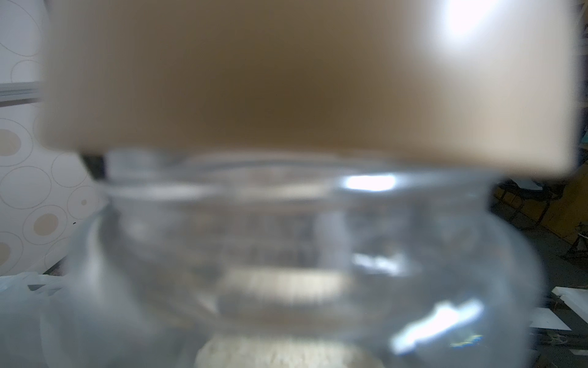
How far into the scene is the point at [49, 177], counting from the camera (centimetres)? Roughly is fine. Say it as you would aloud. fifty-eight centimetres
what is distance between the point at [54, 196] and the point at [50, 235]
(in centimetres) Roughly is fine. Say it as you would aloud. eleven centimetres
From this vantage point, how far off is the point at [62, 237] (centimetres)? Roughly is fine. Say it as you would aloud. sixty-two centimetres
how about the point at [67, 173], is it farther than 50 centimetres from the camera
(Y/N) Y
